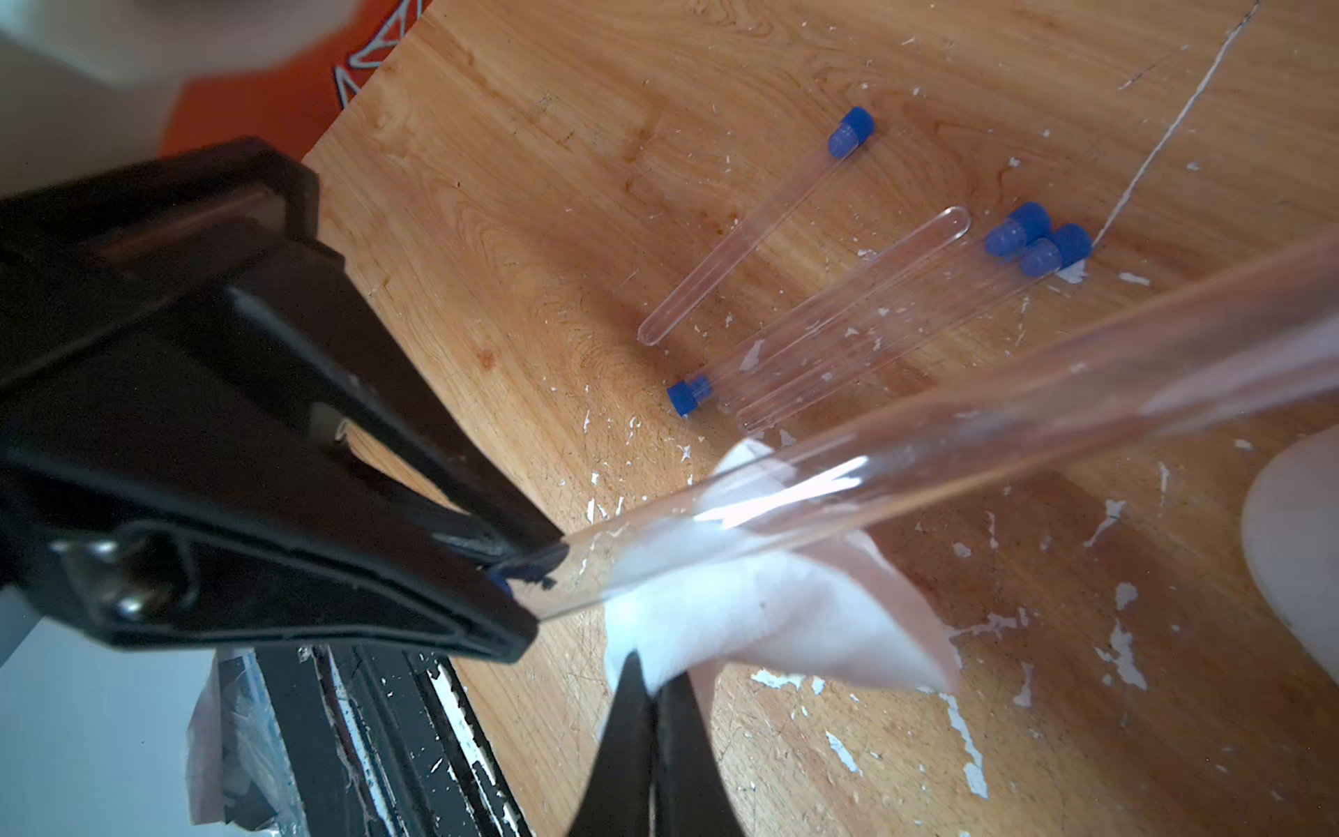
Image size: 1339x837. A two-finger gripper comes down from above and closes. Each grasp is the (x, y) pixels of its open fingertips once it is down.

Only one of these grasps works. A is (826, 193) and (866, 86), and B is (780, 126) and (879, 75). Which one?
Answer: A

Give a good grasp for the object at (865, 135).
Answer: [[800, 165], [902, 112]]

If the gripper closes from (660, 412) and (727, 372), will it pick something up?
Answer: Yes

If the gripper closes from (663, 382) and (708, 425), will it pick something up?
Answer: Yes

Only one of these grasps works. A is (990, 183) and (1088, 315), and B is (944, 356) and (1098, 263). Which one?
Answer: A

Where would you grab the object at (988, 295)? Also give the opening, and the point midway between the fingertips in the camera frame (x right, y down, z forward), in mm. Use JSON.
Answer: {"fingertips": [[990, 197], [1074, 303]], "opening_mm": 59, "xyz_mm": [168, -67, 210]}

